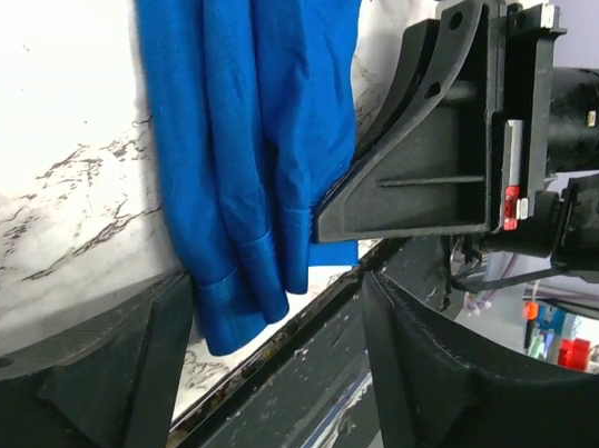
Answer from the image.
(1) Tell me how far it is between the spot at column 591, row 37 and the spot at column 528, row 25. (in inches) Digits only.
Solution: 19.4
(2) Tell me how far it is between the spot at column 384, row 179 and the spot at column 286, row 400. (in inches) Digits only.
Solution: 4.8
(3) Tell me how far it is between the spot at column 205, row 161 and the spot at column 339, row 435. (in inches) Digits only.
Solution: 7.8
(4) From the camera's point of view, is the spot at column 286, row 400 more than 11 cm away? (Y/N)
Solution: Y
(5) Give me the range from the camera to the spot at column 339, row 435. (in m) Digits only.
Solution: 0.262
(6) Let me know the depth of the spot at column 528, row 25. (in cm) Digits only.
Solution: 17.9
